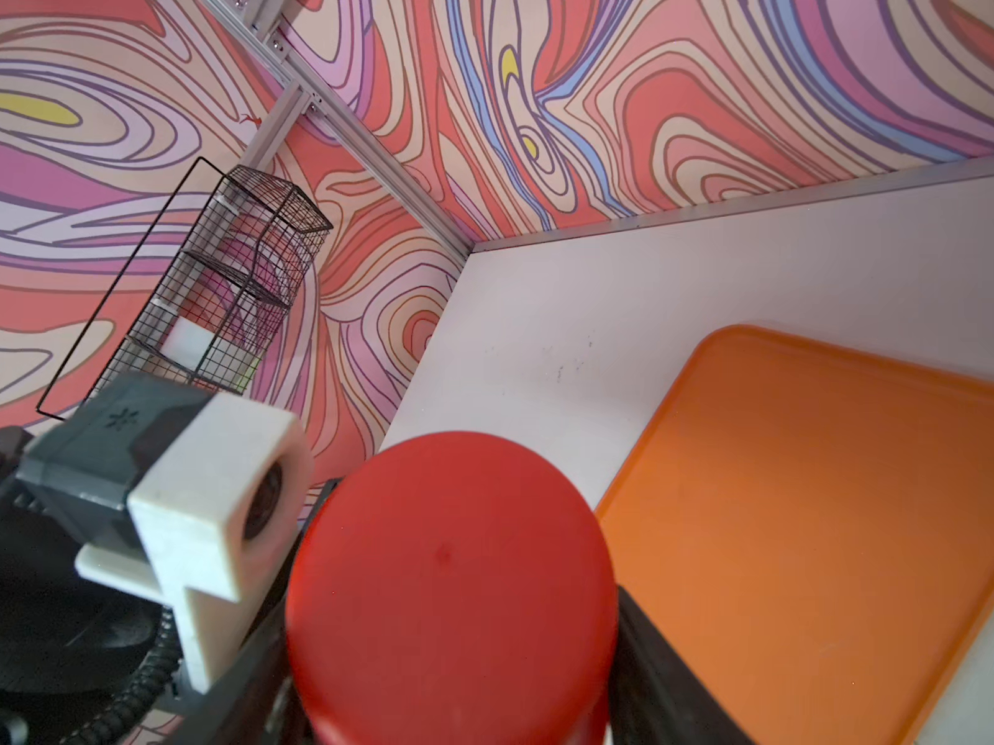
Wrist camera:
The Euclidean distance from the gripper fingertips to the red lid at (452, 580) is 3 centimetres.
